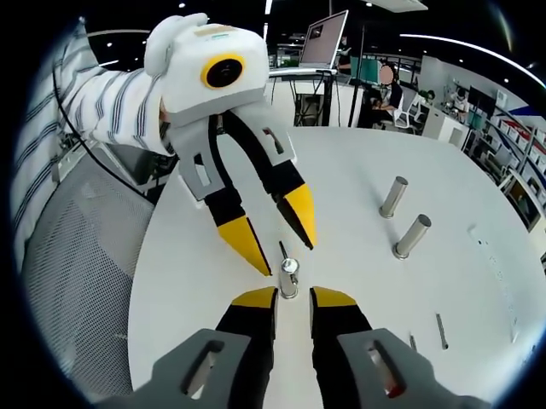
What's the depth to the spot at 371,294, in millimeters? It's roughly 165 millimeters from the lens.
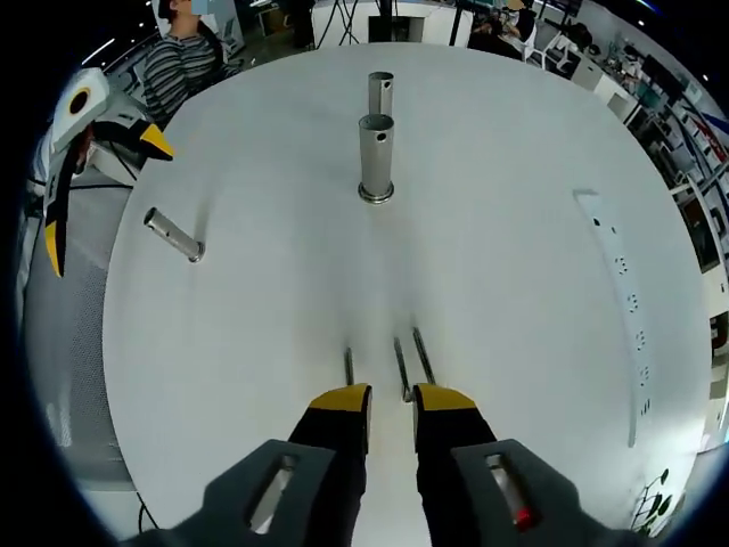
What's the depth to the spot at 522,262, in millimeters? It's roughly 157 millimeters from the lens.
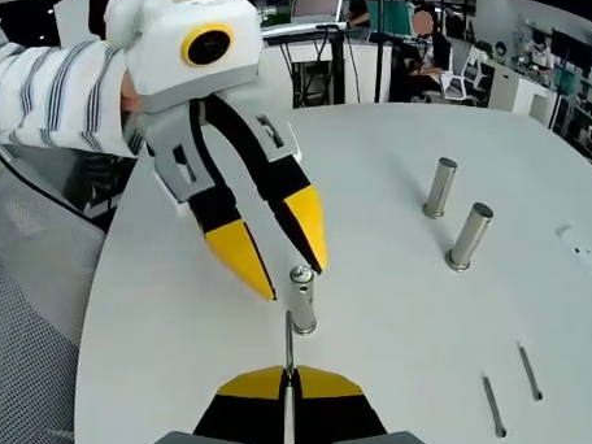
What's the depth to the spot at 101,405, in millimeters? It's roughly 135 millimeters from the lens.
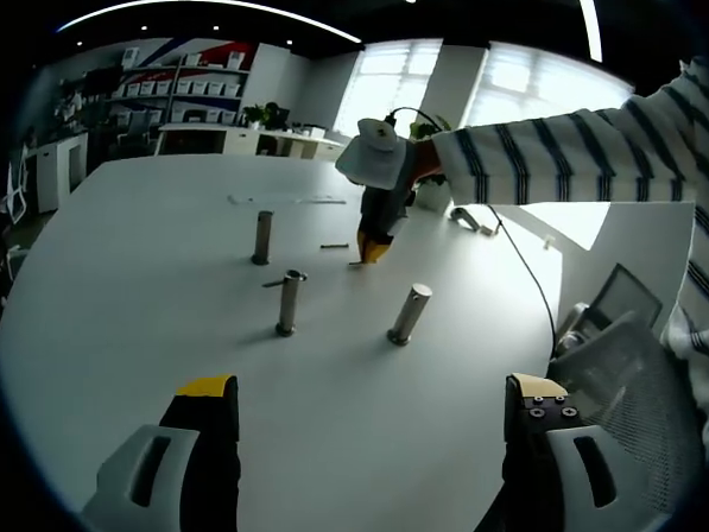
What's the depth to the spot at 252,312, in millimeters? It's roughly 233 millimeters from the lens.
